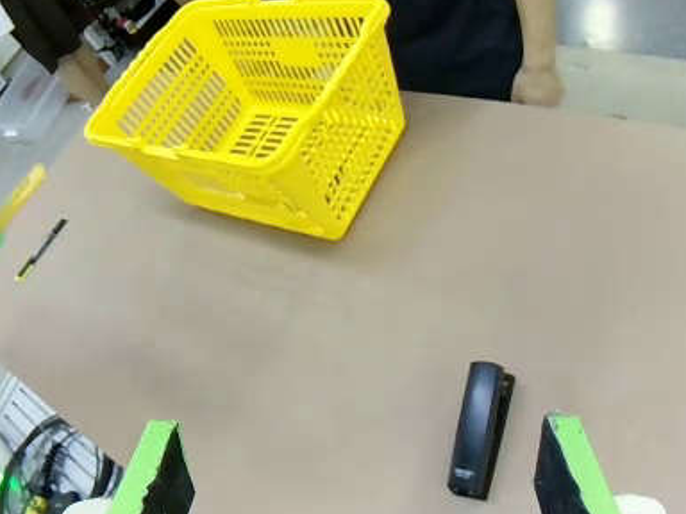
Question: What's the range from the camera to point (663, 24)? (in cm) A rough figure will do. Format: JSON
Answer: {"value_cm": 194}

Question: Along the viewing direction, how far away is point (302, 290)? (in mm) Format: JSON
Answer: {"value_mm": 743}

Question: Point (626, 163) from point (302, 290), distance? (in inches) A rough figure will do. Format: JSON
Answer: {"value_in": 15}

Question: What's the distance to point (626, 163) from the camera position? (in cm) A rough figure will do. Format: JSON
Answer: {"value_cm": 65}

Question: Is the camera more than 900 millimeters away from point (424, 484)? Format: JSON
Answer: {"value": false}

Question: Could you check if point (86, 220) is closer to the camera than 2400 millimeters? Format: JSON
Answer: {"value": true}

